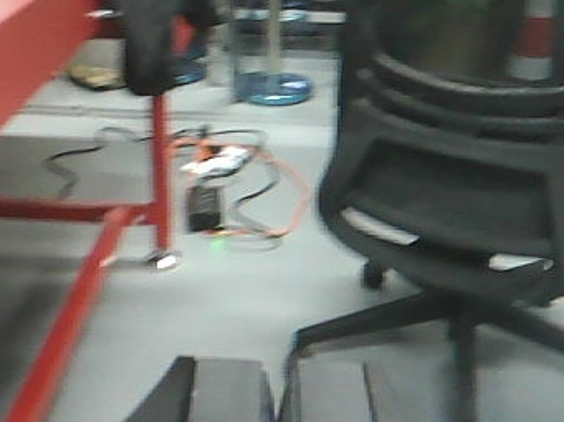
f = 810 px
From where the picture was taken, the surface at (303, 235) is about 6.6 ft away.
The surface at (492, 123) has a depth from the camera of 3.8 ft.
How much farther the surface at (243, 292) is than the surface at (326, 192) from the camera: 1.5 ft.
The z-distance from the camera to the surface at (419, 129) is 4.0 ft.
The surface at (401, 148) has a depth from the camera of 4.2 ft.
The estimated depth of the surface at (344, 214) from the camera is 4.6 ft.
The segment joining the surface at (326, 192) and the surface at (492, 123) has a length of 1.0 ft.
